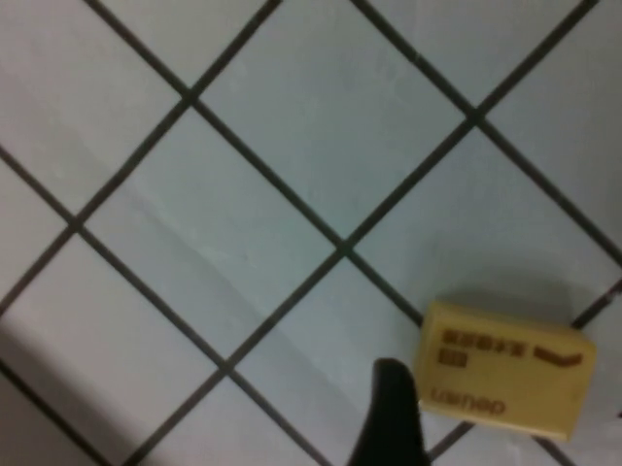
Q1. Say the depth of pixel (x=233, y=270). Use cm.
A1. 18.0

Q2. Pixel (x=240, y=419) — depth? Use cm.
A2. 18.3

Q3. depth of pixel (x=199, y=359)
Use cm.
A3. 18.3

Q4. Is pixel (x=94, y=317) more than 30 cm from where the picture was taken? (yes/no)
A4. no

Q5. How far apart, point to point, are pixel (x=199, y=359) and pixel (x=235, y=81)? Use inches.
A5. 3.4

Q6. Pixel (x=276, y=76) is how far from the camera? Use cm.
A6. 17.4

